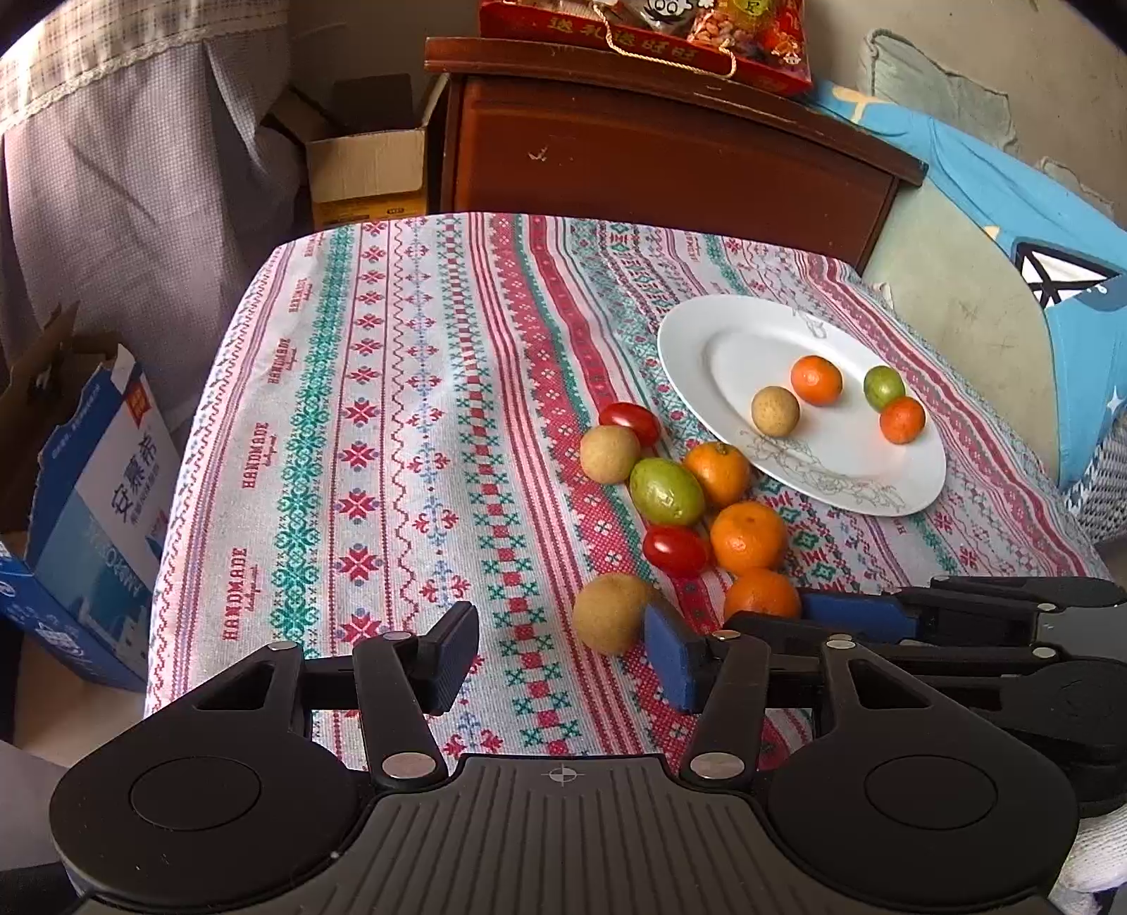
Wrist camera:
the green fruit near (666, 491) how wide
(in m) 0.031m
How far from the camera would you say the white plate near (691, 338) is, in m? Roughly 0.311m from the viewpoint.
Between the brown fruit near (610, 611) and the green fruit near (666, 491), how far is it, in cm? That's roughly 6.2cm.
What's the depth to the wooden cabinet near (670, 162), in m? It's roughly 0.379m from the lens.
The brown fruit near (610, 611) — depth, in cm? 16.8cm from the camera.
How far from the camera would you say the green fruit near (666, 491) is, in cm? 20.9cm.
